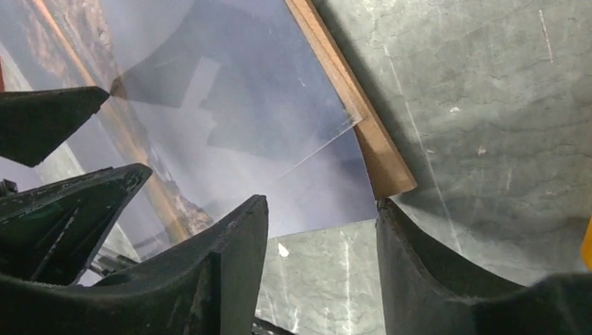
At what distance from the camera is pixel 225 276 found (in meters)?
0.10

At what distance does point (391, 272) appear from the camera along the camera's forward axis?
0.10m

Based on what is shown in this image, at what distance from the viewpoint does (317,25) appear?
0.445 ft

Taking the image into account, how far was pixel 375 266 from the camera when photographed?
0.594ft

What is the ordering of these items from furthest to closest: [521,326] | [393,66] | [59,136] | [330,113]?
[59,136]
[330,113]
[393,66]
[521,326]

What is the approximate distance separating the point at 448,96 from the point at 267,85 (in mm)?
78

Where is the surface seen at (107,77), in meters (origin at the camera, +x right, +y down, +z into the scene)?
(-0.130, -0.062, 0.294)

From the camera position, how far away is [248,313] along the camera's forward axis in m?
0.12

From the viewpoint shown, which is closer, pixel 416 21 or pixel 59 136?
pixel 416 21

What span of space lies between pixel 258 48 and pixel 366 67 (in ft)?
0.17

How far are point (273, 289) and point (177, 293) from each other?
0.21 meters

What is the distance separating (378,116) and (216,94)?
93 millimetres

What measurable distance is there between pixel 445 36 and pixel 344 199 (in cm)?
8.0

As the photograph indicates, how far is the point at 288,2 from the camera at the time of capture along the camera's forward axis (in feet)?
0.46

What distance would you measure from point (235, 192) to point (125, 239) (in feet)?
1.07

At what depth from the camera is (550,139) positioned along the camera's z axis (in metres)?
0.10

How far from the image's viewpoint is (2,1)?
14.90 inches

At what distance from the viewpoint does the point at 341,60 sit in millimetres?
135

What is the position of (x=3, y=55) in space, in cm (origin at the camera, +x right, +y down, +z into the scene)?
(-31.1, -12.1, 46.2)

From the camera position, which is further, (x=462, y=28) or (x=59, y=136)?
(x=59, y=136)

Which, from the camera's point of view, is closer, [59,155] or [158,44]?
[158,44]

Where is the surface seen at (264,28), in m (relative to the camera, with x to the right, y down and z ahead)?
(-0.012, -0.053, 0.155)

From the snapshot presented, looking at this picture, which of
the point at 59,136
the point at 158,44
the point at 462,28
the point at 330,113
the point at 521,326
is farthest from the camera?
the point at 59,136
